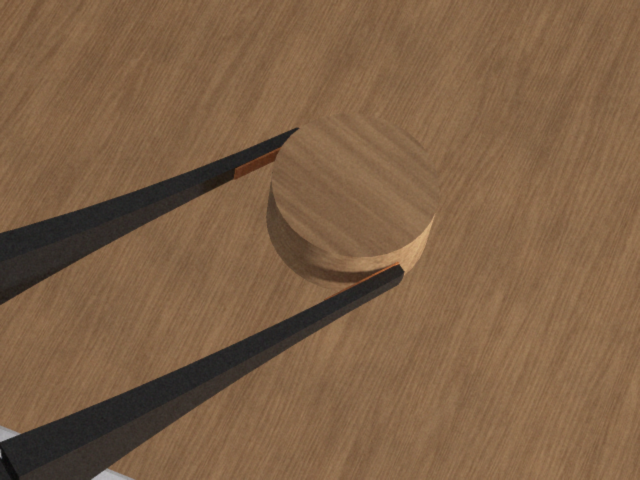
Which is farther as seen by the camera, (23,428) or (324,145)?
(23,428)

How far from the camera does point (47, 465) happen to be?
17.51 inches

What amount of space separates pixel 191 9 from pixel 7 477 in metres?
1.379

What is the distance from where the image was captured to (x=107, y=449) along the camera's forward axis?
0.462 meters

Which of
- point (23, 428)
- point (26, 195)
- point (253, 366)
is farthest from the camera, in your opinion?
point (26, 195)

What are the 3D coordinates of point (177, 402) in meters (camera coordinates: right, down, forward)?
(-0.037, 0.043, 0.468)

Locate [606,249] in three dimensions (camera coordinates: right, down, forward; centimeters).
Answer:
(26.0, 0.9, 162.2)

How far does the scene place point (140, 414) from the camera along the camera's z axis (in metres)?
0.459

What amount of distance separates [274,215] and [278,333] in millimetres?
37

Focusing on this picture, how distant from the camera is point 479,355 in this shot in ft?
5.182

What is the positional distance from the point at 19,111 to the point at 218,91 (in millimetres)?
197

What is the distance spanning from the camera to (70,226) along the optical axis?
487 mm

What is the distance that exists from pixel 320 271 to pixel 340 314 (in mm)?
15

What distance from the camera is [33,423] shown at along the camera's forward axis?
1.582m

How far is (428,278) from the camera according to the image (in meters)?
1.622

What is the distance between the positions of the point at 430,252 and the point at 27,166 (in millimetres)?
400

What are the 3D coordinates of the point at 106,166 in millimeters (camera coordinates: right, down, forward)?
(-205, -70, 1711)

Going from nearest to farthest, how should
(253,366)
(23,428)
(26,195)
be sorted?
(253,366), (23,428), (26,195)

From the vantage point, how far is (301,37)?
1.767 m

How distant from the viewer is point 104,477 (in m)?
0.761

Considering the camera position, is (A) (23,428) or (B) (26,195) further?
(B) (26,195)

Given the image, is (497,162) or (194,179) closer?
(194,179)

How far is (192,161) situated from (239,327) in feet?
0.611
